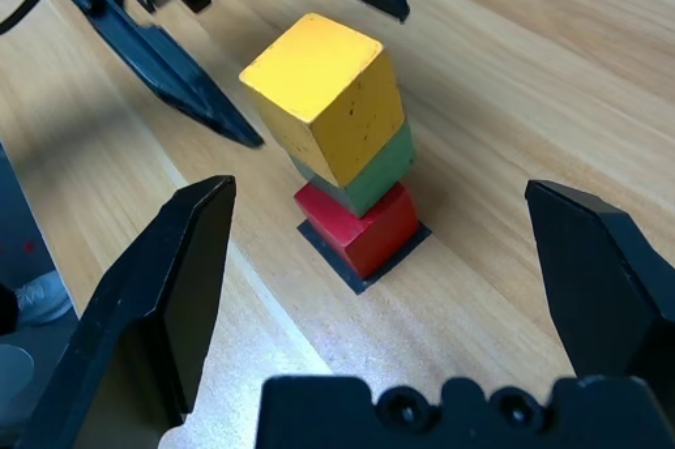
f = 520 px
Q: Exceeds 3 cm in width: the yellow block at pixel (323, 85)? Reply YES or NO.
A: YES.
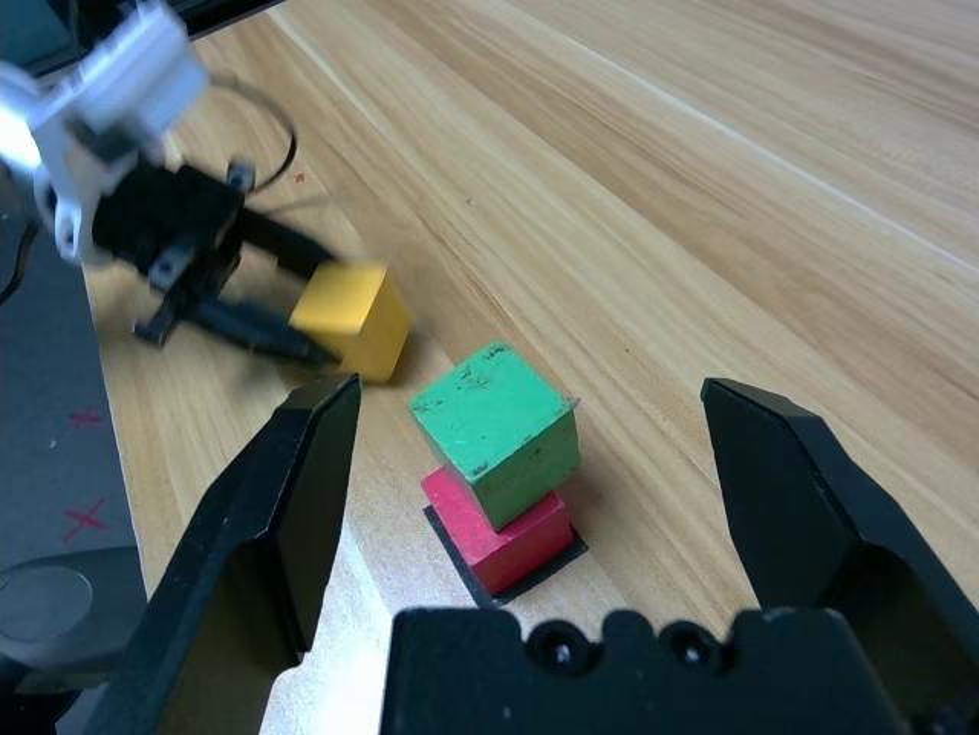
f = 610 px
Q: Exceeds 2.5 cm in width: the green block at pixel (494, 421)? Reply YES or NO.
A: YES.
